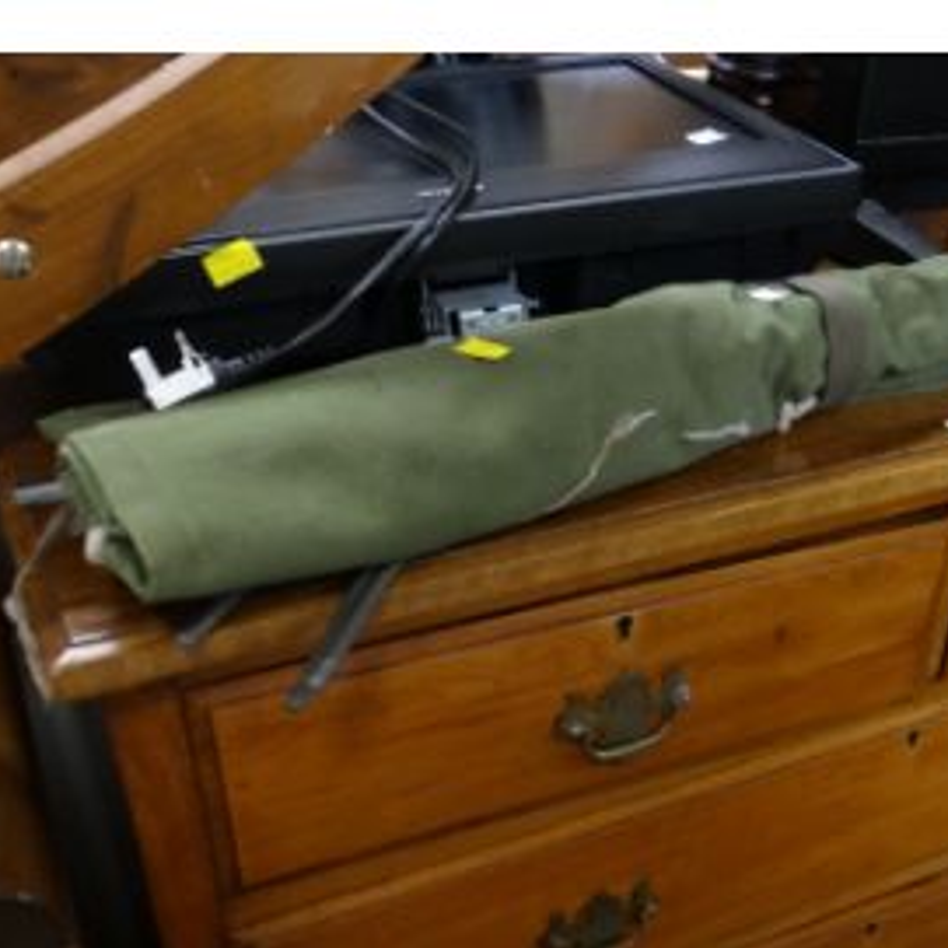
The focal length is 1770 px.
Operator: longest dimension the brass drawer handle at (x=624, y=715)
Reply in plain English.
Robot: The longest side of the brass drawer handle at (x=624, y=715) is approximately 8.7 cm.
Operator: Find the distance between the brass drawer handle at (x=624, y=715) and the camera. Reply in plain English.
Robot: Measured from the camera, the brass drawer handle at (x=624, y=715) is 114.8 cm away.
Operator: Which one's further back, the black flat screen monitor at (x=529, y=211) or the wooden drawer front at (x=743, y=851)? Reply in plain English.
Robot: Of the black flat screen monitor at (x=529, y=211) and the wooden drawer front at (x=743, y=851), the one with the larger depth is the wooden drawer front.
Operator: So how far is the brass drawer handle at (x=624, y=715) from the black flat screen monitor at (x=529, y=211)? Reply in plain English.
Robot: Taking depth into account, the brass drawer handle at (x=624, y=715) and the black flat screen monitor at (x=529, y=211) are 32.6 cm apart.
